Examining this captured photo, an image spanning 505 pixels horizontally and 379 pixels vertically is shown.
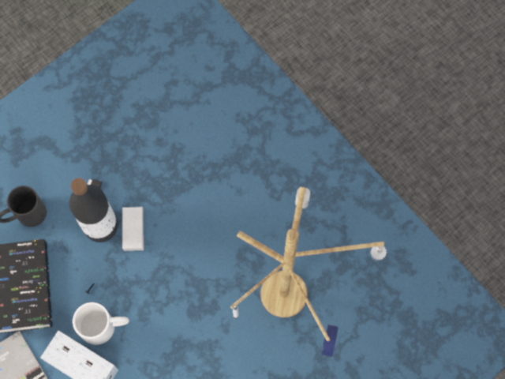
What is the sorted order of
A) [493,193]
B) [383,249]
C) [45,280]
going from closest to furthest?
1. [383,249]
2. [45,280]
3. [493,193]

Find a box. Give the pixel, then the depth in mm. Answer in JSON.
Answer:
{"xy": [76, 359], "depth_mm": 2080}

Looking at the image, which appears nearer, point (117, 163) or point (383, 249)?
point (383, 249)

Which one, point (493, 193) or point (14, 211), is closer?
point (14, 211)

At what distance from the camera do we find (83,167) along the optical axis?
2.281 m

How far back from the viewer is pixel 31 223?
221.1 centimetres

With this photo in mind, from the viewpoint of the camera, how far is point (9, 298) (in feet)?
7.083

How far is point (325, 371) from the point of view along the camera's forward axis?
2148 mm

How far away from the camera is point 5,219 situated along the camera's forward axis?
2.208m

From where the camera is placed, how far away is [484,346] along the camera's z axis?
7.097ft

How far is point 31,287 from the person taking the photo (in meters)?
2.166

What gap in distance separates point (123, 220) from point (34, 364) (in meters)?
0.359

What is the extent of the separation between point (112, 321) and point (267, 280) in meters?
0.344

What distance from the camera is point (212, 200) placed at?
7.409 ft

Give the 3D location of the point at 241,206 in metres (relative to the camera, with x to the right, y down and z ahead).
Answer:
(-0.024, 0.038, 2.254)

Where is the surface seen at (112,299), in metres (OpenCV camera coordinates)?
(-0.303, 0.238, 2.193)

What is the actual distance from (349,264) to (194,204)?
1.205 feet

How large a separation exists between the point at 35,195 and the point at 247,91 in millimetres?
534
